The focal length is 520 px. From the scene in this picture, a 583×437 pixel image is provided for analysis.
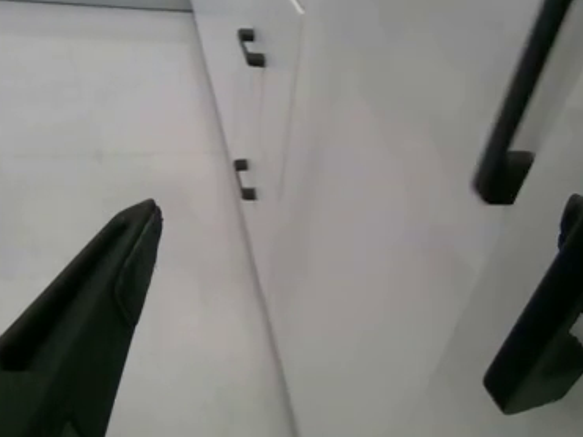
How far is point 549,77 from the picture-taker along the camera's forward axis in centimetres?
16.0

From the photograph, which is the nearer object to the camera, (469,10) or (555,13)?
(555,13)

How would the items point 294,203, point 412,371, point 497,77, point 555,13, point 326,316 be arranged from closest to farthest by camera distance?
point 555,13 → point 497,77 → point 412,371 → point 326,316 → point 294,203

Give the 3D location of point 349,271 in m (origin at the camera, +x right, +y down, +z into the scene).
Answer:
(0.042, 0.038, 0.367)

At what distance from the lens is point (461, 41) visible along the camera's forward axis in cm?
21.2

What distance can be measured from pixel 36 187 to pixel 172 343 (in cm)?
49.9

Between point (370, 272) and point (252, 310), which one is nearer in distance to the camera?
point (370, 272)

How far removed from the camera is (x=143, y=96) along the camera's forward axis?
1.397m

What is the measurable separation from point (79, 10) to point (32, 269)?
1173 millimetres

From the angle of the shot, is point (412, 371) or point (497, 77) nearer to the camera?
point (497, 77)

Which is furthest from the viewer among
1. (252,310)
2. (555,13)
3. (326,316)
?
(252,310)

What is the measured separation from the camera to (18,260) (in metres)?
0.938

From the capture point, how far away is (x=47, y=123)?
1.273m

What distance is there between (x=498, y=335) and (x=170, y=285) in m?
0.789

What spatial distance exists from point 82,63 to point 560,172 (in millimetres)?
1559

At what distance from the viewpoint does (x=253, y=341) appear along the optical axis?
33.10 inches

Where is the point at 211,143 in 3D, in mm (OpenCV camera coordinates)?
(-193, -181, 1263)

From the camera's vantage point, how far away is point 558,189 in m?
0.158

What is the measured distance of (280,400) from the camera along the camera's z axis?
76.3 cm

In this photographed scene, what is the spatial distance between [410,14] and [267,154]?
436mm

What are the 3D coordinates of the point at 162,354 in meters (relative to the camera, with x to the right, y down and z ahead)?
(-0.200, 0.213, 0.812)

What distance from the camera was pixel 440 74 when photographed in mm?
229

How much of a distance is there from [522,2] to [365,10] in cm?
16.3
